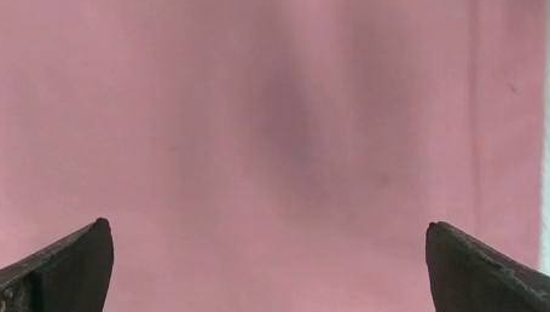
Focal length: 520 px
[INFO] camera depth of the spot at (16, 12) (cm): 19.7
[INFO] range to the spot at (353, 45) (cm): 18.2
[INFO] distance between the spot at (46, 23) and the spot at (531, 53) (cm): 17.4
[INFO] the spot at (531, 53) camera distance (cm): 17.5
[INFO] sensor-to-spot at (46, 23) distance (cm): 19.6
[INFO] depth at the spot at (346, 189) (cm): 19.3
